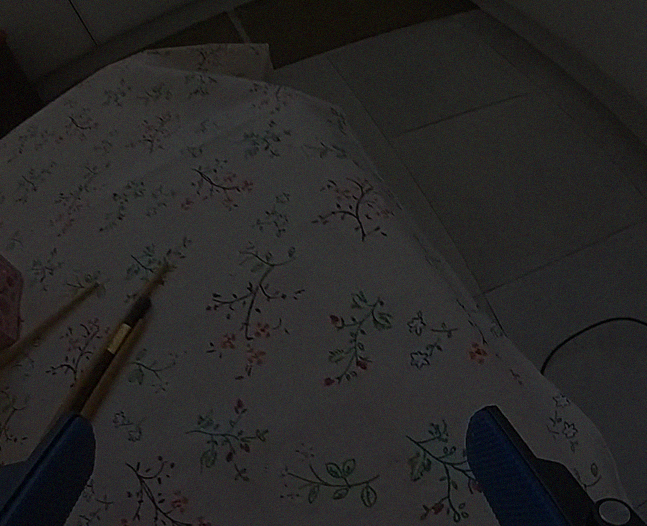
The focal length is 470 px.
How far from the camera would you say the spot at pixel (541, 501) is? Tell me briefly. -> Maybe 7.4 centimeters.
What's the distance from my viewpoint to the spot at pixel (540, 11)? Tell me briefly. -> The depth is 65.1 centimeters.
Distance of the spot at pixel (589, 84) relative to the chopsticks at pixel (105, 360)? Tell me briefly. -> I'd say 79.5 centimeters.
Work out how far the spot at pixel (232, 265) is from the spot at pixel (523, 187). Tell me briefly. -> roughly 46.8 centimeters
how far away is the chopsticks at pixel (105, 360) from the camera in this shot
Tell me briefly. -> 25.8 centimeters.
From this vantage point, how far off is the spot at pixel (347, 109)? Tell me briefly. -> I'd say 76.3 centimeters.
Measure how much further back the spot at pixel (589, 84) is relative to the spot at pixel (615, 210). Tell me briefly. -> Depth difference is 11.3 centimeters.
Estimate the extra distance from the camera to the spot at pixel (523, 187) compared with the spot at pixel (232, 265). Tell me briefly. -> The spot at pixel (523, 187) is farther by 31.5 centimeters.
